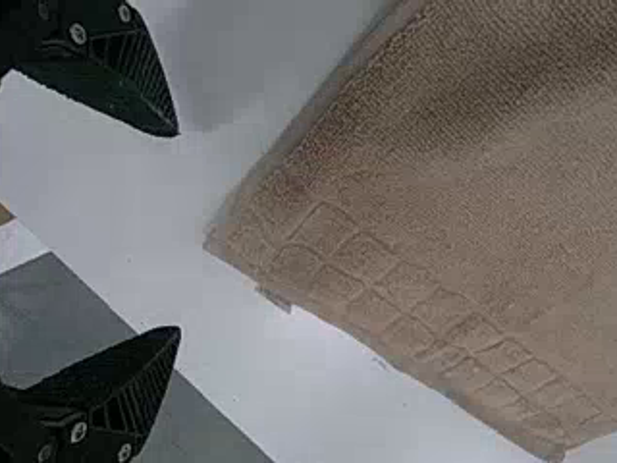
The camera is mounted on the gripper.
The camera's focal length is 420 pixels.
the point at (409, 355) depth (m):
0.271
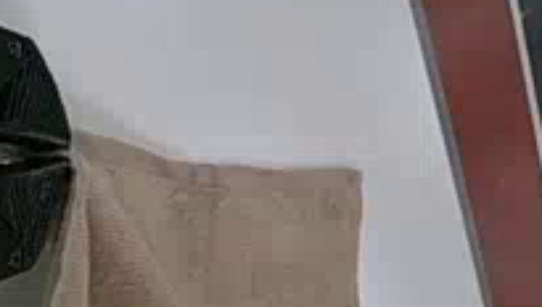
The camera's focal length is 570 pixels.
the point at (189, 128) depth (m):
0.335
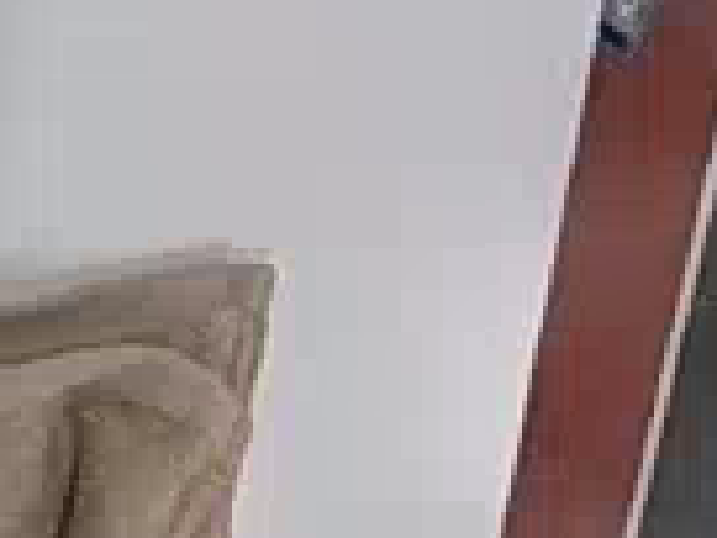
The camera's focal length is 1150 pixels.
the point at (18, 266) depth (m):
0.298
